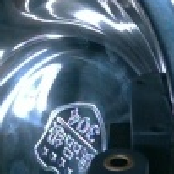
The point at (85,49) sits 13.1cm from the camera.
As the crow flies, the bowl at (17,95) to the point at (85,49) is 3.6cm.
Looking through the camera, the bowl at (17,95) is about 14.9cm away.
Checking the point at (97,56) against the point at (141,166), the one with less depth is the point at (141,166).
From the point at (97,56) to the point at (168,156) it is 6.3cm.
